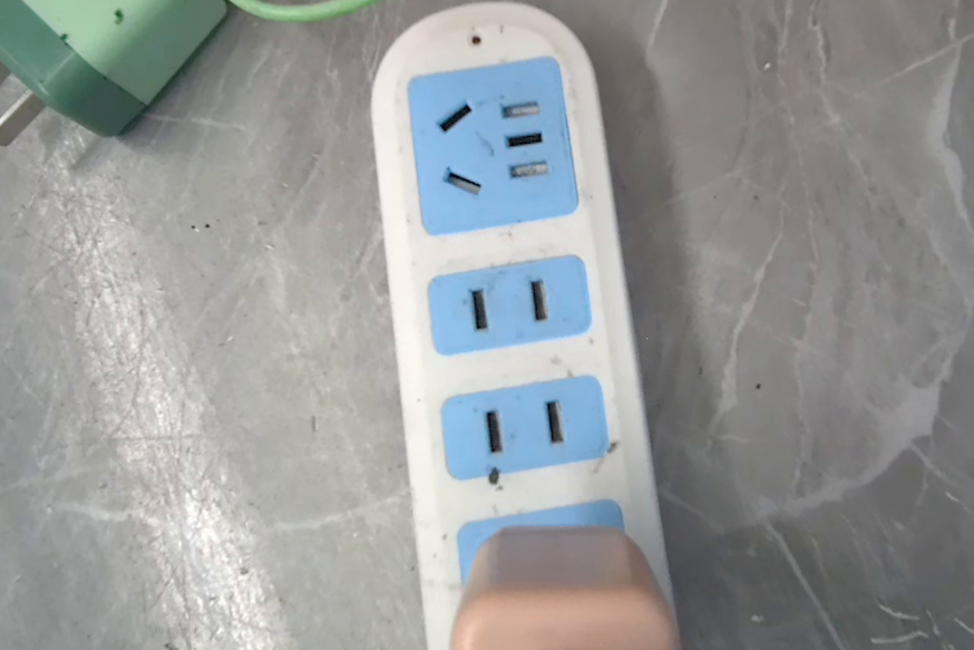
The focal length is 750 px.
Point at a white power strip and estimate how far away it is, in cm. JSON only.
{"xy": [517, 316], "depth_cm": 16.0}
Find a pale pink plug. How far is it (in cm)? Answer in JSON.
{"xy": [565, 617], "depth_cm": 8.2}
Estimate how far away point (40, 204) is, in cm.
19.3
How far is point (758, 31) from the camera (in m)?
0.198
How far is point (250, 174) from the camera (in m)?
0.194
